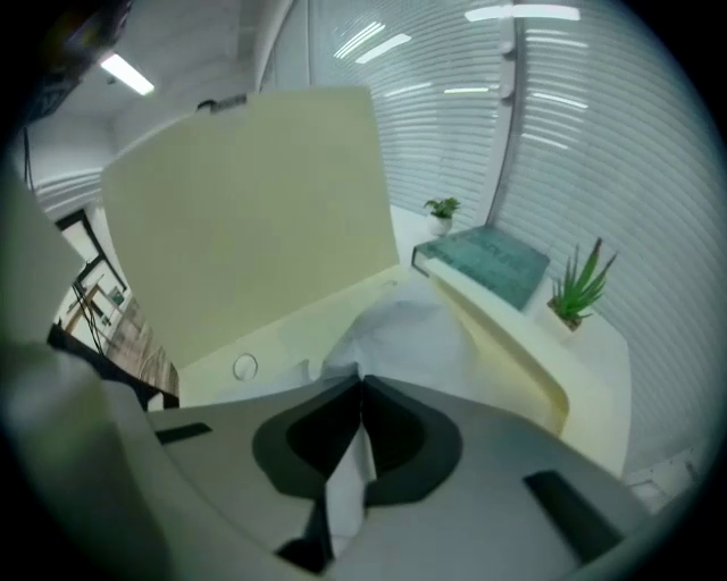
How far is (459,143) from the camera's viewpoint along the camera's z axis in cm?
31.5

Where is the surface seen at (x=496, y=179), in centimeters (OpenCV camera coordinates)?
(28.2, -23.2, 27.4)

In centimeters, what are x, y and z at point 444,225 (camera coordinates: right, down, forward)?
(17.7, -14.0, 34.5)

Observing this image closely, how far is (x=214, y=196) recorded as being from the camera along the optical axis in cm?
12.6

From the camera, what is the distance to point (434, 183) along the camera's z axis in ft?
1.42

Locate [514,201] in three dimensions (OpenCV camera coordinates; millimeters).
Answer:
(314, -184, 269)

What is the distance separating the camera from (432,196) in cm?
45.6

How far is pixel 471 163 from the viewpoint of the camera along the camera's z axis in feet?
1.03

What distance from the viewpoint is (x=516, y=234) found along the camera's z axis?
288mm

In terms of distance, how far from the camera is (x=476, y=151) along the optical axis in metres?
0.29

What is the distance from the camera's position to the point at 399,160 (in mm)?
506

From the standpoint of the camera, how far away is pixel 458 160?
0.34 metres
